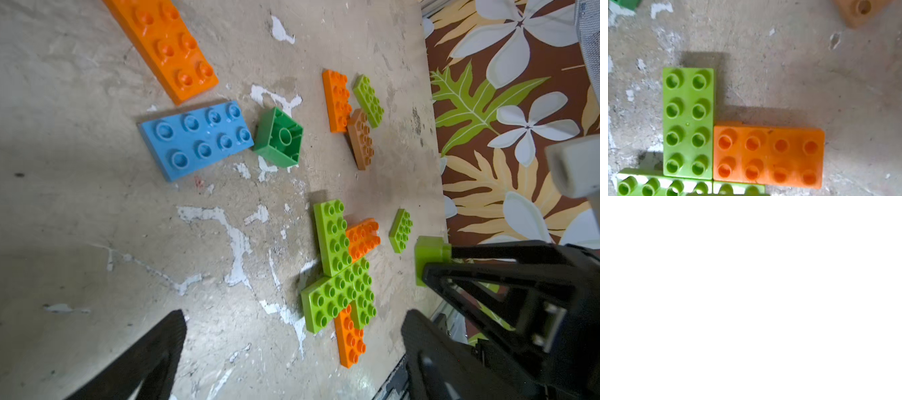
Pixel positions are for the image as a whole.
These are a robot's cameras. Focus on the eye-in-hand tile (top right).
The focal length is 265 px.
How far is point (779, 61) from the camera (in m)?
0.167
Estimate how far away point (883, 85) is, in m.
0.159
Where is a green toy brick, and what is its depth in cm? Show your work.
Location: (687, 123)
Edges: (687, 178), (689, 68)
Apparent size = √((689 − 687)² + (178 − 68)²) = 110 px
Actual size ≈ 6.3 cm
Depth = focal length × actual size / apparent size = 265 × 6.3 / 110 = 15.2 cm
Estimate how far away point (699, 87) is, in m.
0.155
